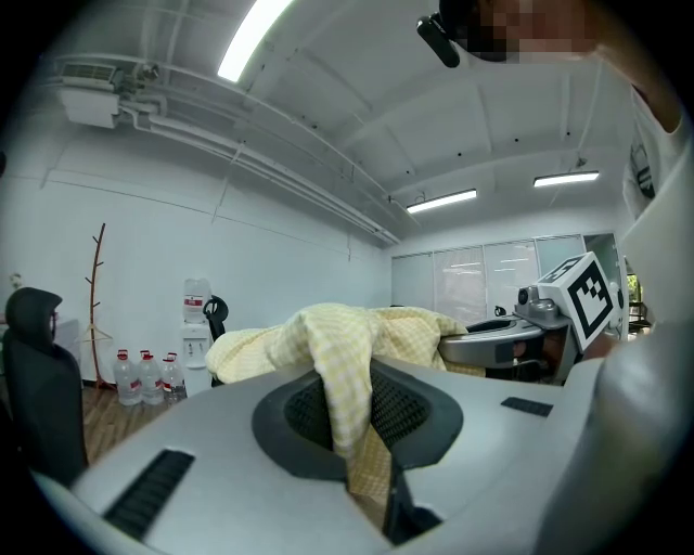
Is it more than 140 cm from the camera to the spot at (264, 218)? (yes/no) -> Yes.
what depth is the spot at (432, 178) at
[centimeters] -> Roughly 254.9 cm.
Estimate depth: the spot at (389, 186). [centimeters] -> Estimated at 314.7 cm.
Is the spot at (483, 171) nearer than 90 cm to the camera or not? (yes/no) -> No.
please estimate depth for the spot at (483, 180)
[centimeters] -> Maybe 242.0 cm.
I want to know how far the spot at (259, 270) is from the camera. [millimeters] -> 2004 mm, roughly.
